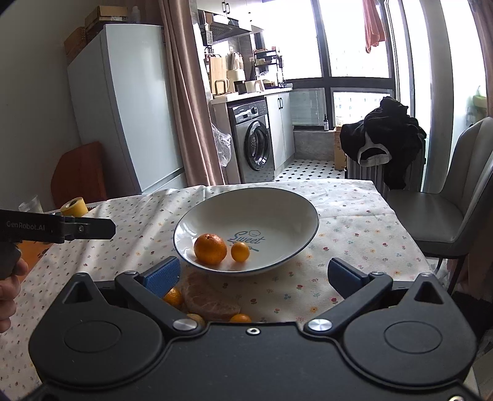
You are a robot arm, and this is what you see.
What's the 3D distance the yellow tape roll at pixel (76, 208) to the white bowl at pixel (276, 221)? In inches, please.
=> about 20.2 in
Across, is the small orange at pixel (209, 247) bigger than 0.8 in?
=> yes
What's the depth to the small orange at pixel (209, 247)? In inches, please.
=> about 11.0 in
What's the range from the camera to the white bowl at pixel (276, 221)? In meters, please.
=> about 0.358 m
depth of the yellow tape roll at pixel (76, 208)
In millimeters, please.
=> about 470 mm
